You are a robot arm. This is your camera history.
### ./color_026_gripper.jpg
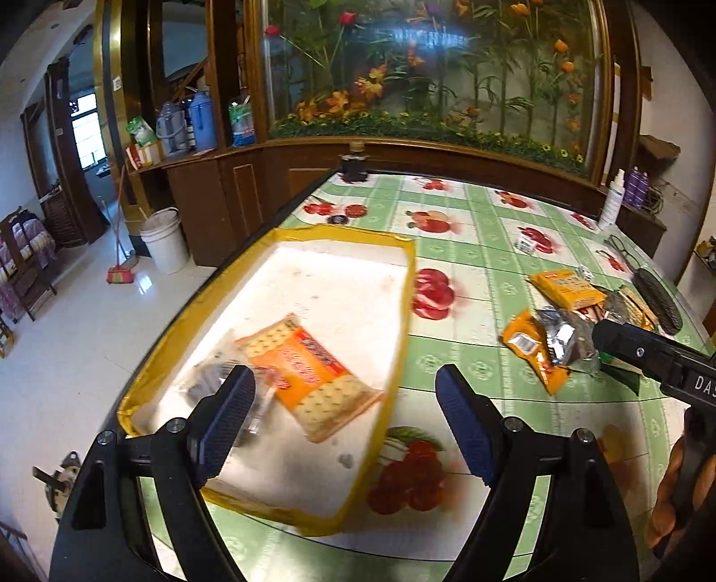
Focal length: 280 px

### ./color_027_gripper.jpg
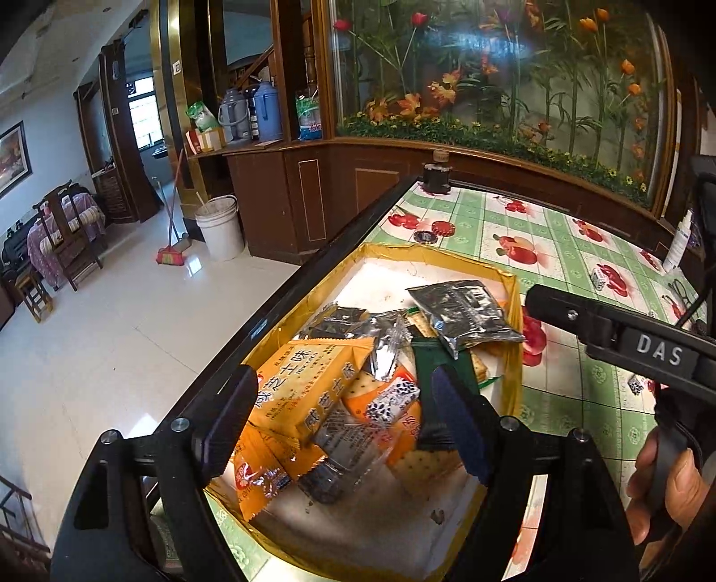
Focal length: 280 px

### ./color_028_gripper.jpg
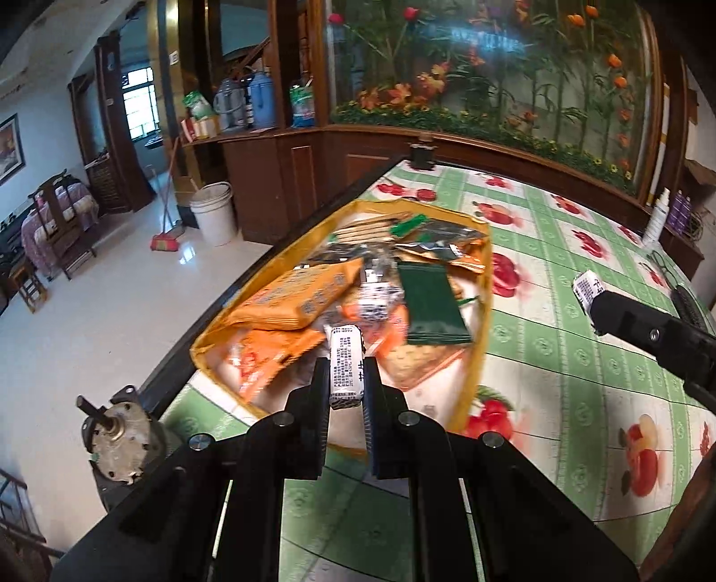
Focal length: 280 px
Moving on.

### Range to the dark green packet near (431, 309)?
Around 8.4 inches

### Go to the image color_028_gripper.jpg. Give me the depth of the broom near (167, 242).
Around 69.8 inches

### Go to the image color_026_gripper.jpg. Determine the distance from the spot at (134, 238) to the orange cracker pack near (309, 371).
Around 94.1 inches

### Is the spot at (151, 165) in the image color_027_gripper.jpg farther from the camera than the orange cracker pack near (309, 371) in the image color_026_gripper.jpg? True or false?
True

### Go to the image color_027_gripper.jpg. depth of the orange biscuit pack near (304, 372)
Around 6.9 inches

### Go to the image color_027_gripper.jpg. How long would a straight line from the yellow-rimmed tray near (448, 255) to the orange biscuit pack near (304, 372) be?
Around 7.7 inches

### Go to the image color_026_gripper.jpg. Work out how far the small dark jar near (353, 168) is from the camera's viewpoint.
Around 22.7 inches

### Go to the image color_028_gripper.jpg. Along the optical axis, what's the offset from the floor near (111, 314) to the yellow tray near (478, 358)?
Around -46.0 inches

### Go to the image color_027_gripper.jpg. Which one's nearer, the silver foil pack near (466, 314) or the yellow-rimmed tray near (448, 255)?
The silver foil pack

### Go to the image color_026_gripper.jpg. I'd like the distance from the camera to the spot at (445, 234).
Around 15.8 inches

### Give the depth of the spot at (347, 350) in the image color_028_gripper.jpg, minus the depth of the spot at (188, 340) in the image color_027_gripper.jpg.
-44.8 inches

